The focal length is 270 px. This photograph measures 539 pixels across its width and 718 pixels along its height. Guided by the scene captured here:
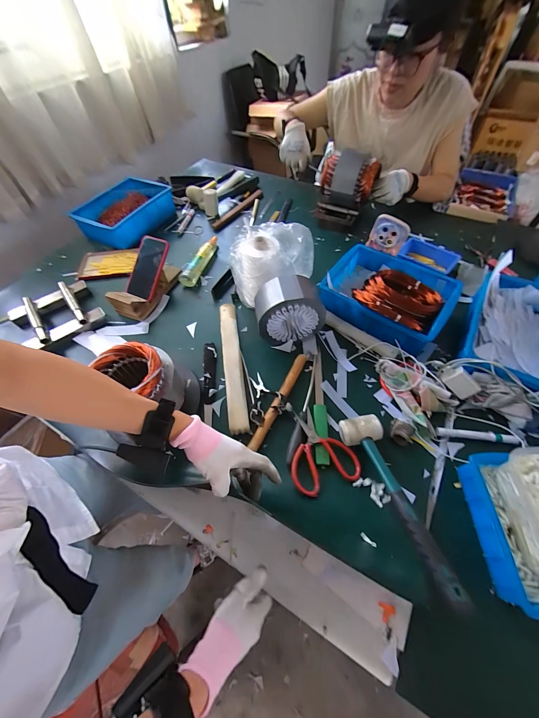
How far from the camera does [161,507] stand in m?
0.475

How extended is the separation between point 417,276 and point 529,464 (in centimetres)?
44.5

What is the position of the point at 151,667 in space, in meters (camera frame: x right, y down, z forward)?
(-0.140, 0.365, 0.322)

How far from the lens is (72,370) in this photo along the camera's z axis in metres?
0.320

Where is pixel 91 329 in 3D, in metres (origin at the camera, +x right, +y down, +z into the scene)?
(-0.438, -0.073, 0.671)

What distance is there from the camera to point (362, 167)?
2.664 feet

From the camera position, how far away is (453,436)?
50.9cm

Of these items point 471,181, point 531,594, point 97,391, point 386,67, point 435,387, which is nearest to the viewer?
point 97,391

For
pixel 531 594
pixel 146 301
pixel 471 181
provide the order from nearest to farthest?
1. pixel 531 594
2. pixel 146 301
3. pixel 471 181

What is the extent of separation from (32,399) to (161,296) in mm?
484

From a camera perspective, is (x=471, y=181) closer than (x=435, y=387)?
No

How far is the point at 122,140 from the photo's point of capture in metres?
1.064

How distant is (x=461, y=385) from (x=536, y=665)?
1.273ft

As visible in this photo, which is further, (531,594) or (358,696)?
(358,696)

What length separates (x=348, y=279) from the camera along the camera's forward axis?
740 millimetres

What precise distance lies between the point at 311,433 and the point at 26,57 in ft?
4.409

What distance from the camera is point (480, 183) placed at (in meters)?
2.008

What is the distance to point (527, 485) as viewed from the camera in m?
0.369

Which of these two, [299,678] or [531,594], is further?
[299,678]

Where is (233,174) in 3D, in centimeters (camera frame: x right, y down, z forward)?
(-14.0, -71.4, 105.4)

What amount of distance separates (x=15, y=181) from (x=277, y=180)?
0.878 m

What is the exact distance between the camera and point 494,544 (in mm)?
398

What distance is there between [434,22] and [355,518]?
118.3 cm
